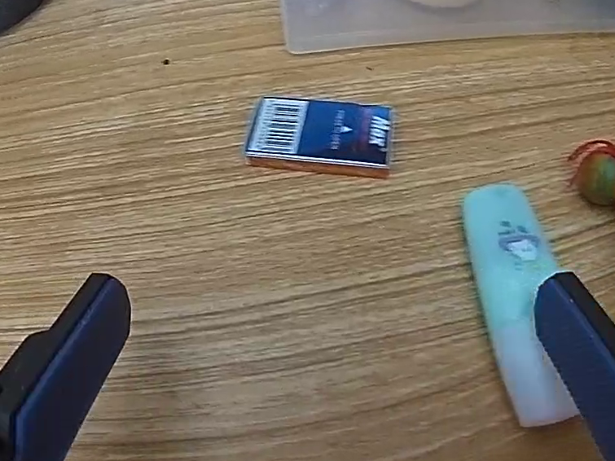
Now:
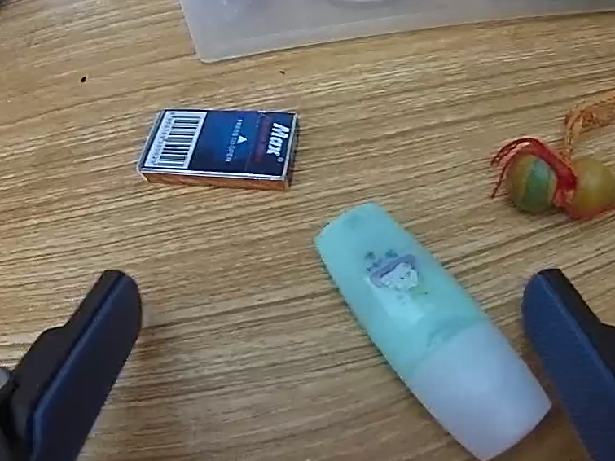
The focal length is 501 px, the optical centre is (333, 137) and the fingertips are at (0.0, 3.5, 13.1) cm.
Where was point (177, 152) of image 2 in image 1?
[281, 138]
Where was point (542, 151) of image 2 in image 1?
[614, 152]
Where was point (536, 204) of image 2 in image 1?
[604, 198]
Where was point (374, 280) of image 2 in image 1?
[504, 250]
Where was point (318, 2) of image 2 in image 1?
[395, 3]
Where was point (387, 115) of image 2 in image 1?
[469, 114]
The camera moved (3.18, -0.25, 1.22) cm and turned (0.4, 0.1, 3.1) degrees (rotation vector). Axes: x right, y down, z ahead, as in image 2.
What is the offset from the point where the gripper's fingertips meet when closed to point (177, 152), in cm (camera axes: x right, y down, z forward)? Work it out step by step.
Match in image 1: (281, 138)
Lens distortion: small
Without the rotation = (281, 138) rotated by (-0.4, -0.1, -3.1) degrees = (280, 144)
Disparity in x = 280 − 177 = 103 px
Pixels from centre = 280 − 333 = -53 px
Depth = (focal length × move right − pixels from centre × move ahead) ÷ disparity = (501 × 3.18 − (-53) × 1.22) ÷ 103 = (1593.18 − (-64.66)) ÷ 103 = 1657.84 ÷ 103 = 16.1 cm
Right of the camera ≈ -5.2 cm
Down from the camera ≈ 0.5 cm
Offset = (right, down, depth) − fingertips = (-5.2, 0.5, 16.1) − (0.0, 3.5, 13.1) = (-5.2, -3.0, 3.0) cm
Between the fingers? no
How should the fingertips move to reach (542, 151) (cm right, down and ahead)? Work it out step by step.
Match in image 1: (614, 152)
Lens distortion: too large to triangulate
Depth ≈ 12.9 cm
Right of the camera ≈ 5.7 cm
Down from the camera ≈ 0.4 cm
Offset = (right, down, depth) − fingertips = (5.7, 0.4, 12.9) − (0.0, 3.5, 13.1) = (5.7, -3.1, -0.2) cm
Between the fingers? no
